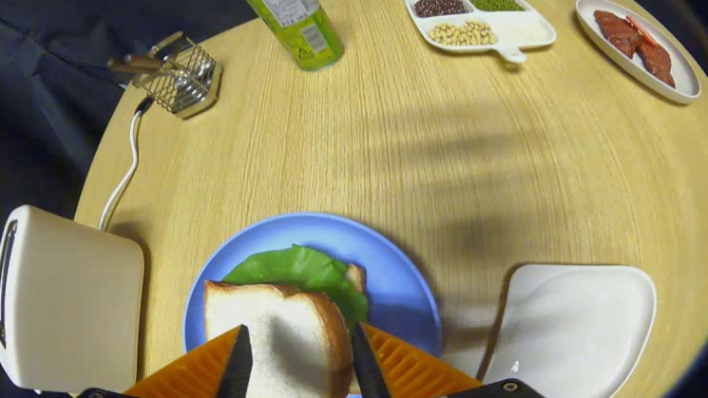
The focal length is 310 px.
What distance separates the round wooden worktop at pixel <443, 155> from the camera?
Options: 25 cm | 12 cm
25 cm
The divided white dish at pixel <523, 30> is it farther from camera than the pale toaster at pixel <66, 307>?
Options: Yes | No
Yes
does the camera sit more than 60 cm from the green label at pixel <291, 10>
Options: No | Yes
No
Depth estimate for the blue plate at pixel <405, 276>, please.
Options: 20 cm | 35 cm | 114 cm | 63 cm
20 cm
